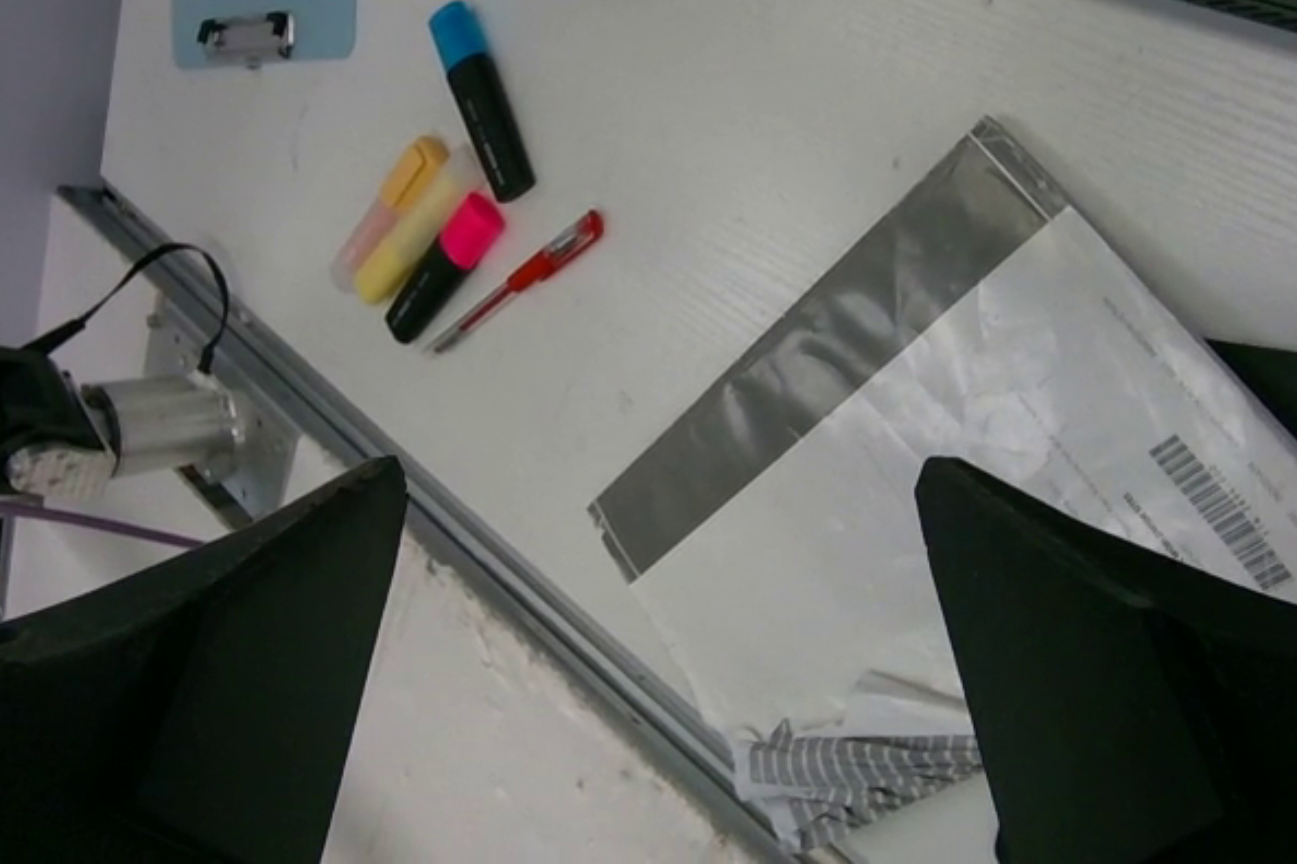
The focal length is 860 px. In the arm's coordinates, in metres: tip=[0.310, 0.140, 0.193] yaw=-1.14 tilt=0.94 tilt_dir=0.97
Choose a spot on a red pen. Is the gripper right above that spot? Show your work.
Red pen: pixel (587, 230)
Going straight down, the gripper lands at: (969, 374)
Offset right in the image ≈ -0.182 m
Offset up in the image ≈ 0.058 m
Image right, in the arm's axes = (cos(yaw), sin(yaw)) = (cos(-1.14), sin(-1.14)) = (0.418, -0.909)
Image up, in the arm's axes = (-sin(yaw), cos(yaw)) = (0.909, 0.418)
Move = offset right × image right + offset up × image up = -0.182 × (0.418, -0.909) + 0.058 × (0.909, 0.418) = (-0.023, 0.190) m
Goal = tip + move = (0.310, 0.140) + (-0.023, 0.190) = (0.287, 0.330) m
Distance to move = √((-0.023)² + 0.190²) = 0.191 m
Lined up (within 0.02 m)? 0.191 ≥ 0.02, so no
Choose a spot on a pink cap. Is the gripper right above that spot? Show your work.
Pink cap: pixel (471, 230)
Going straight down, the gripper lands at: (969, 374)
Offset right in the image ≈ -0.253 m
Offset up in the image ≈ 0.060 m
Image right, in the arm's axes = (cos(yaw), sin(yaw)) = (cos(-1.14), sin(-1.14)) = (0.418, -0.909)
Image up, in the arm's axes = (-sin(yaw), cos(yaw)) = (0.909, 0.418)
Move = offset right × image right + offset up × image up = -0.253 × (0.418, -0.909) + 0.060 × (0.909, 0.418) = (-0.051, 0.255) m
Goal = tip + move = (0.310, 0.140) + (-0.051, 0.255) = (0.259, 0.395) m
Distance to move = √((-0.051)² + 0.255²) = 0.260 m
Lined up (within 0.02 m)? 0.260 ≥ 0.02, so no
